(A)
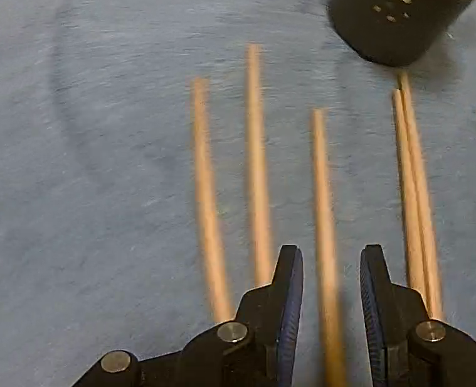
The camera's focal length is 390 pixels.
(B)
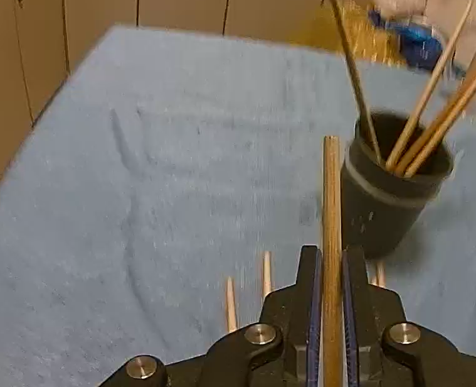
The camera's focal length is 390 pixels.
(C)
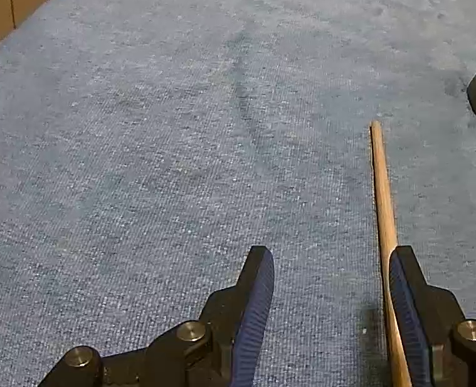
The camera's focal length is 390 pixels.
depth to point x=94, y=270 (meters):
0.13
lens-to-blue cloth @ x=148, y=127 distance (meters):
0.17
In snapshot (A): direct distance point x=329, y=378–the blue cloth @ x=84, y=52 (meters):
0.19
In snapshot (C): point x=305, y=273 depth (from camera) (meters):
0.14
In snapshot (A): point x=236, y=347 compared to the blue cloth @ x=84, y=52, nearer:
point x=236, y=347
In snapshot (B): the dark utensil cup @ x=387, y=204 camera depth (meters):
0.26
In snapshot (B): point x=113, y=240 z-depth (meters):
0.30
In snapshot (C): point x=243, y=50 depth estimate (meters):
0.22
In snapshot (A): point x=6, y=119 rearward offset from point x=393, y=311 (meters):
0.08
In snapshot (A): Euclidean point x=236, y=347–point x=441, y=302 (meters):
0.13
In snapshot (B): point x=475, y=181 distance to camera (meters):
0.40
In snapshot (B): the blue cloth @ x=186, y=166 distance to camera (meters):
0.37
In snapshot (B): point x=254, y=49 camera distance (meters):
0.55
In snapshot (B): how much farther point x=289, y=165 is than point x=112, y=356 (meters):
0.15
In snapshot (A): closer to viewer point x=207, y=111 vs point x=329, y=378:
point x=329, y=378
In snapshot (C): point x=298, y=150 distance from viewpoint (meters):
0.18
